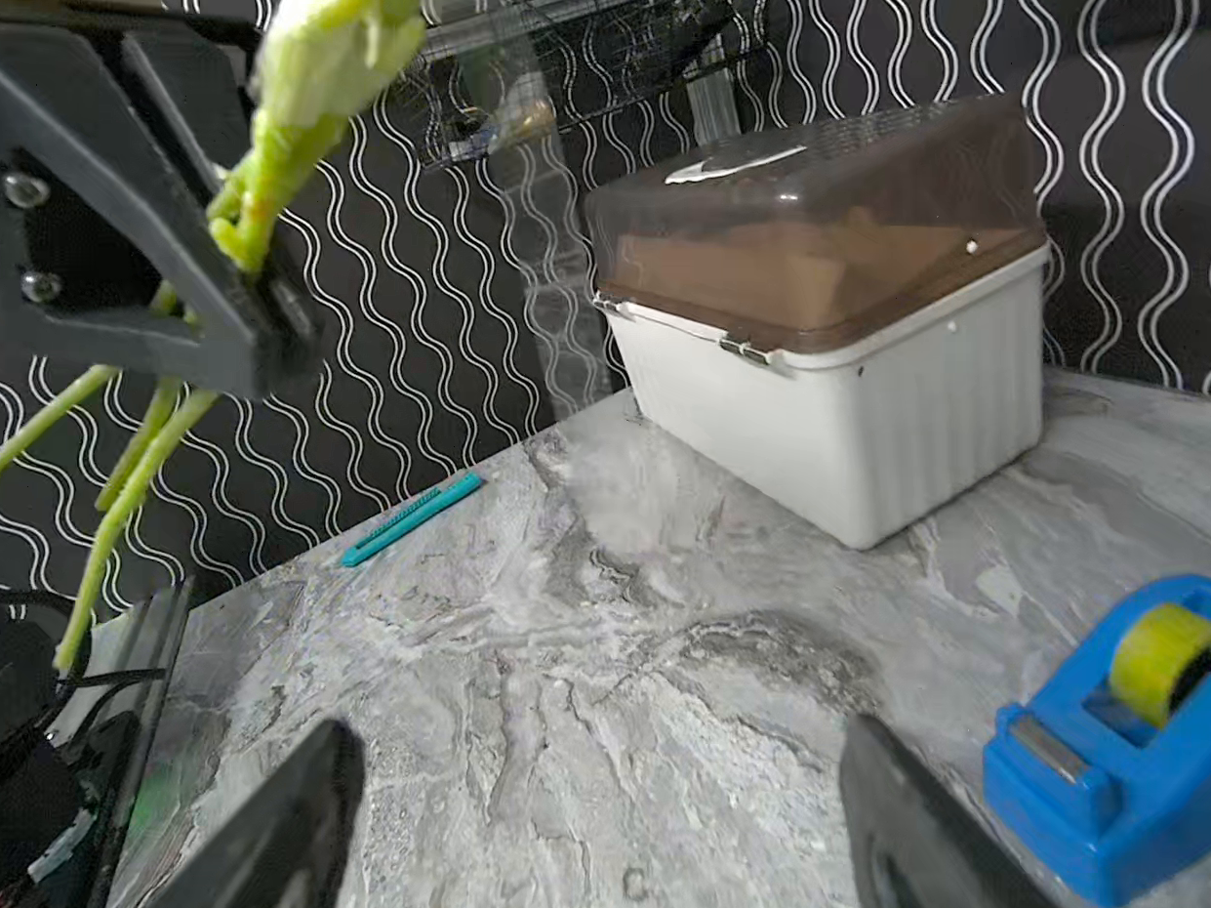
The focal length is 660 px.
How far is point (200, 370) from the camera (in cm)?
13.5
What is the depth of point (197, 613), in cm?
61.8
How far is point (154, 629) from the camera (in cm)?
61.3
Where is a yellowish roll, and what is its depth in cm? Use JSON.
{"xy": [1172, 642], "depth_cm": 23.3}
